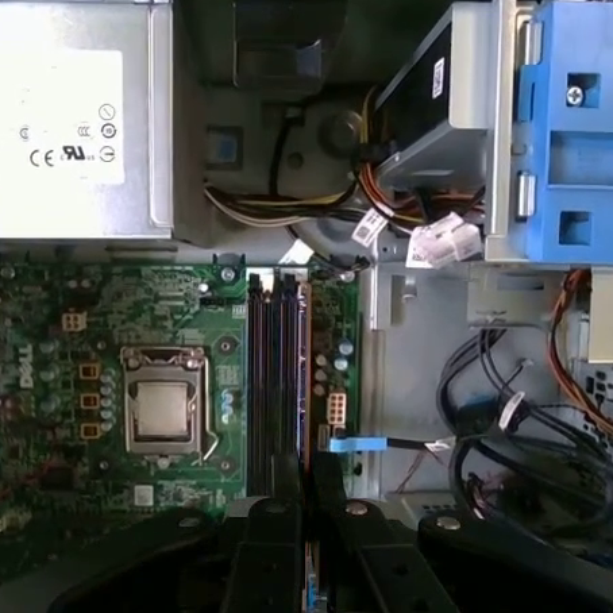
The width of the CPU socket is 49 mm.
